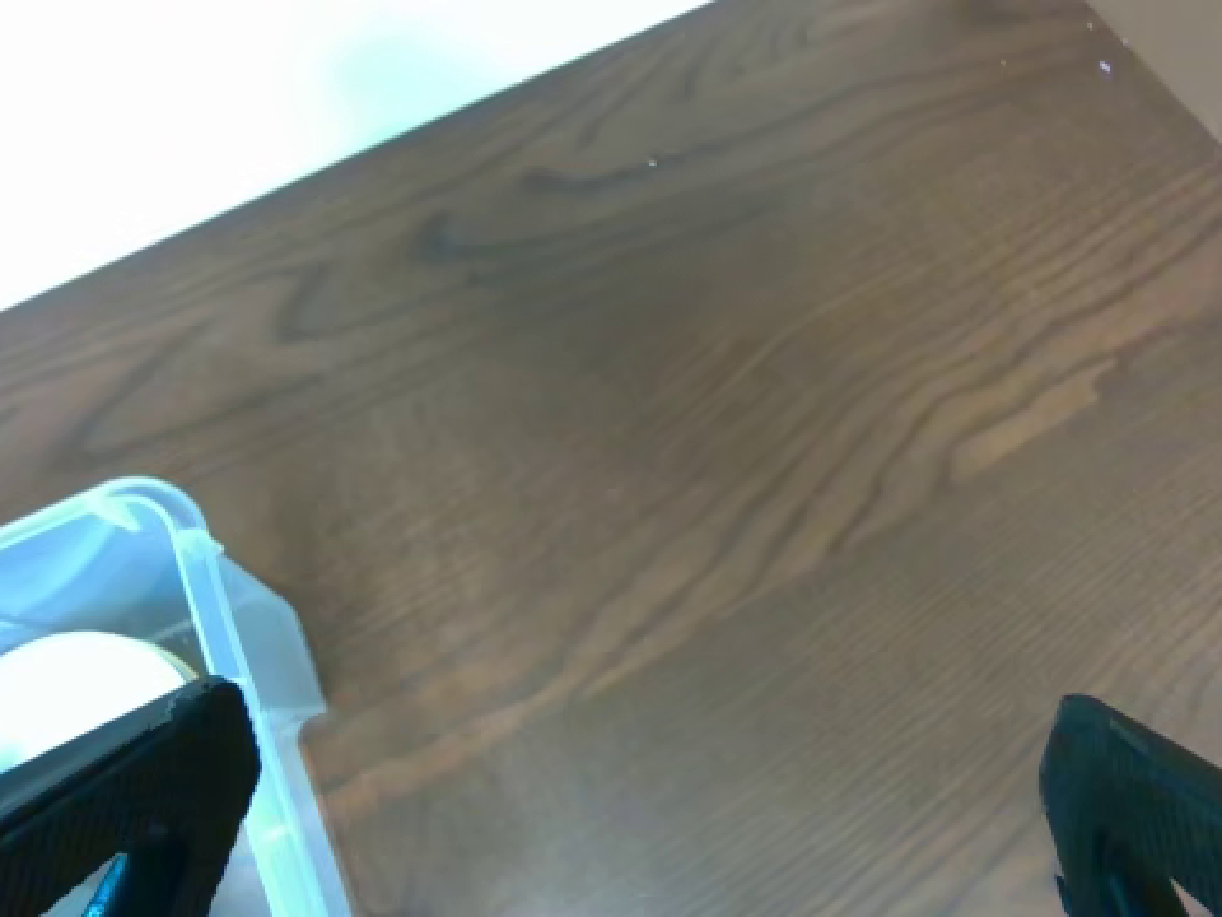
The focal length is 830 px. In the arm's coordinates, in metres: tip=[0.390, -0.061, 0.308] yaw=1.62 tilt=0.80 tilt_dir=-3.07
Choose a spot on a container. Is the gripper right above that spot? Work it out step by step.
Container: at (110, 564)
Going straight down, the gripper lands at: (654, 770)
Offset right in the picture ≈ -0.214 m
Offset up in the picture ≈ 0.074 m
Picture right, in the arm's axes = (cos(yaw), sin(yaw)) = (cos(1.62), sin(1.62)) = (-0.049, 0.999)
Picture up, in the arm's axes = (-sin(yaw), cos(yaw)) = (-0.999, -0.049)
Move = offset right × picture right + offset up × picture up = -0.214 × (-0.049, 0.999) + 0.074 × (-0.999, -0.049) = (-0.063, -0.217) m
Goal = tip + move = (0.390, -0.061) + (-0.063, -0.217) = (0.327, -0.278) m
Distance to move = √((-0.063)² + (-0.217)²) = 0.226 m
Lined up (within 0.02 m)? 0.226 ≥ 0.02, so no
